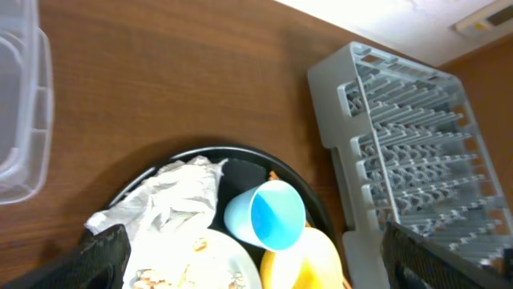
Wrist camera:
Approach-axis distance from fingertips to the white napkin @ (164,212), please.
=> approximately 13.5cm
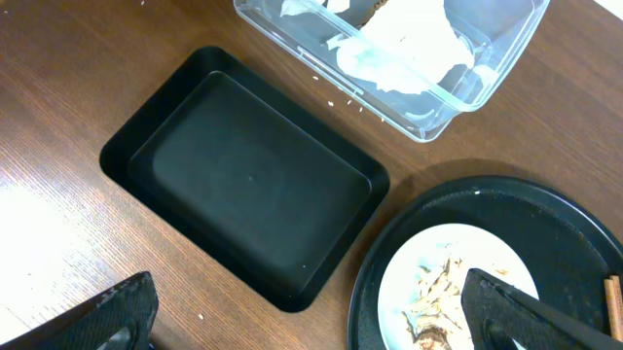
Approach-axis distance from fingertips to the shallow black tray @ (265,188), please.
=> approximately 25.8cm
